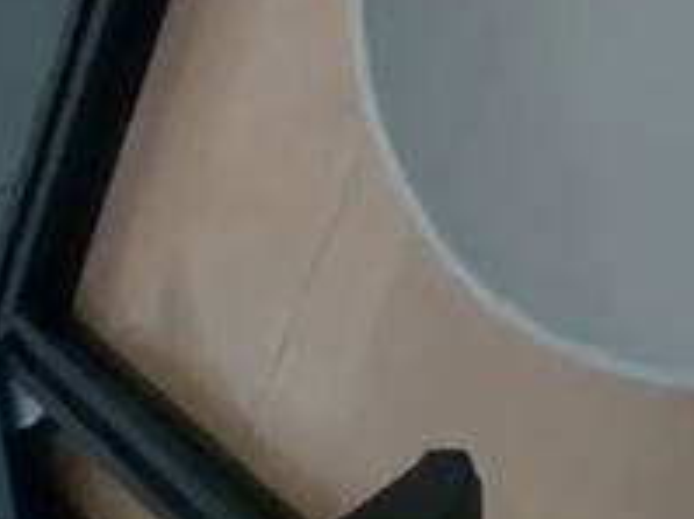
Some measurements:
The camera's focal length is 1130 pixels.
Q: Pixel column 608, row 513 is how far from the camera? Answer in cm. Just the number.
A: 25.2
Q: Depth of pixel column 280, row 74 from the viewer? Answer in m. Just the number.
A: 0.338
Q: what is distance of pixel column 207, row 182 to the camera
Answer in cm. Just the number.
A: 35.7
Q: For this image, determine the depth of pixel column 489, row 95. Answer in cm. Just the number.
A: 21.9
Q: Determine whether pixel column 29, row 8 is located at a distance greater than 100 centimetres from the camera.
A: yes
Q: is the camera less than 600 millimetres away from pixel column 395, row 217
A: yes
